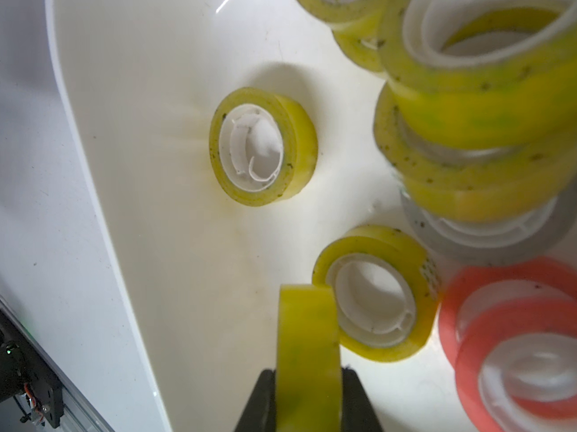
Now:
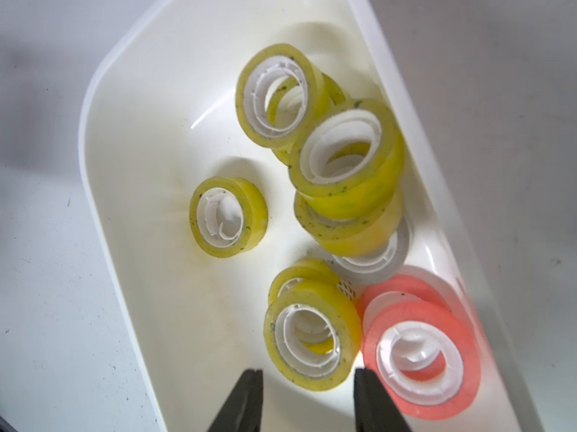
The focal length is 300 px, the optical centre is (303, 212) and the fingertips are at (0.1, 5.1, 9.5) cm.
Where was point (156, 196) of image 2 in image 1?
[166, 117]
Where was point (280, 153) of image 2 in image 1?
[348, 42]
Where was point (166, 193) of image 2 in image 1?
[179, 114]
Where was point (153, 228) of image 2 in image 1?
[161, 160]
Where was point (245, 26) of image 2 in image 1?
out of view
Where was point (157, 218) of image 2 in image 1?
[166, 147]
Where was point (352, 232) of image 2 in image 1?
[504, 177]
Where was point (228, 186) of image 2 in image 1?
[264, 103]
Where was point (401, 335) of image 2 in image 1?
[528, 349]
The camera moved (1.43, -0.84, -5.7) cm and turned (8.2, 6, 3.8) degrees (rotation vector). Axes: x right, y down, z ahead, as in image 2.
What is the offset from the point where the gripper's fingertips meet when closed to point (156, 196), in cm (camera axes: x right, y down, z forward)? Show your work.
Match in image 1: (166, 117)
Lens distortion: small
With the camera's turn undone = (166, 117) rotated by (-8.2, -6, -3.8) degrees = (126, 169)
Shift in x = 126 - 156 = -30 px
Pixels from centre = 126 - 303 = -177 px
Depth = (focal length * move right - pixels from centre * move ahead) / shift = (300 * 1.43 - (-177) * (-5.7)) / (-30) = (429 - 1008.9) / (-30) = -579.9 / (-30) = 19.3 cm
Right of the camera = (x - centre x) * depth / focal length = (156 - 303) * 19.3 / 300 = -9.5 cm
Down from the camera = (y - centre y) * depth / focal length = (196 - 212) * 19.3 / 300 = -1.0 cm
Offset = (right, down, depth) - fingertips = (-9.5, -1.0, 19.3) - (0.1, 5.1, 9.5) = (-9.6, -6.1, 9.8) cm
Is that point where the fingertips would close? no
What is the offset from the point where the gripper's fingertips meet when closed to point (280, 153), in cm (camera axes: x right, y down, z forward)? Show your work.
Match in image 1: (348, 42)
Lens distortion: small
With the camera's turn undone = (348, 42) rotated by (-8.2, -6, -3.8) degrees = (305, 95)
Shift in y = 95 - 153 = -58 px
Pixels from centre = 95 - 212 = -117 px
Depth = (focal length * move down - pixels from centre * move ahead) / shift = (300 * (-0.84) - (-117) * (-5.7)) / (-58) = (-252 - 666.9) / (-58) = -918.9 / (-58) = 15.8 cm
Right of the camera ≈ -1.2 cm
Down from the camera ≈ -2.9 cm
Offset = (right, down, depth) - fingertips = (-1.2, -2.9, 15.8) - (0.1, 5.1, 9.5) = (-1.3, -8.0, 6.3) cm
Is that point where the fingertips would close? no
